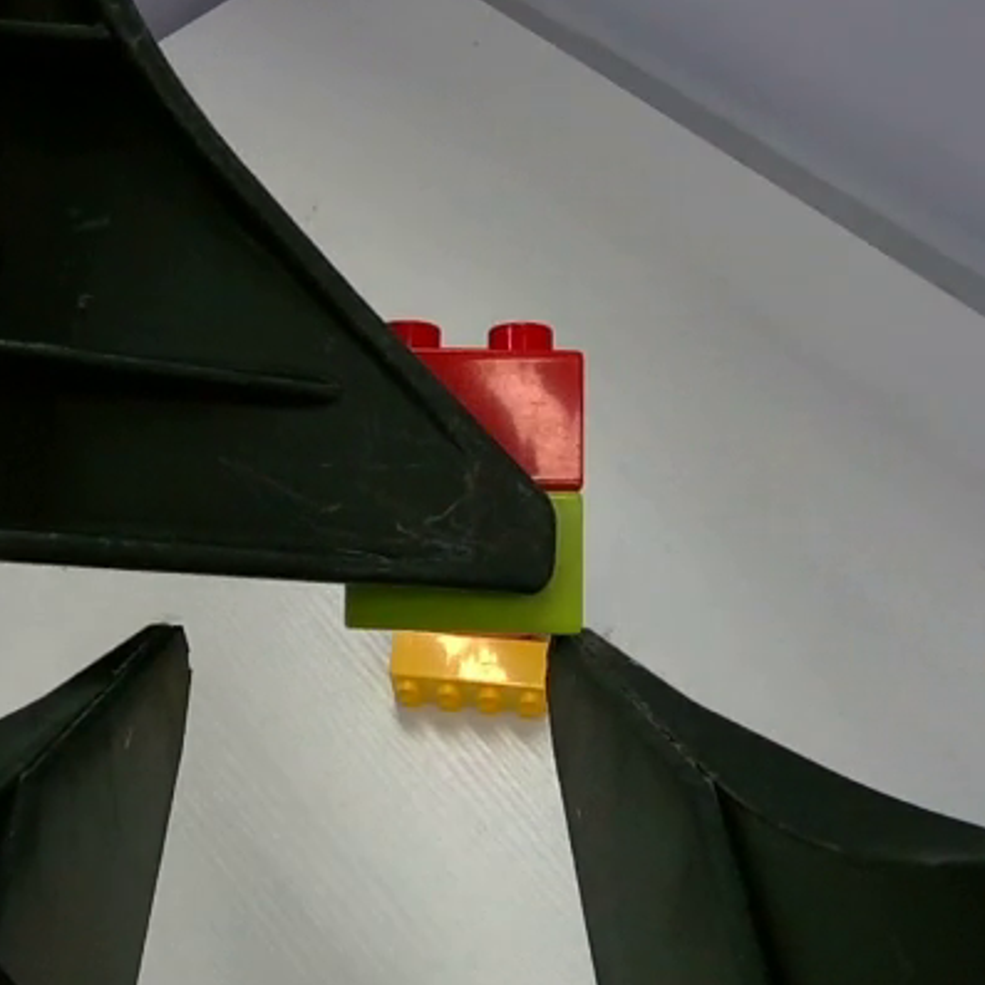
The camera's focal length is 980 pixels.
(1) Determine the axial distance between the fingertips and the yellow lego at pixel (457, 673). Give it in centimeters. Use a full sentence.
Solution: The remaining forward travel before the fingers are even with the yellow lego at pixel (457, 673) is 11.8 cm.
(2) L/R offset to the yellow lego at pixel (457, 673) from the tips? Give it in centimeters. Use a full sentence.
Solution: Relative to the jaws, the side-to-side position of the yellow lego at pixel (457, 673) is 3.5 cm right.
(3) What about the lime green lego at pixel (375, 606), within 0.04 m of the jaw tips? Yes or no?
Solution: yes
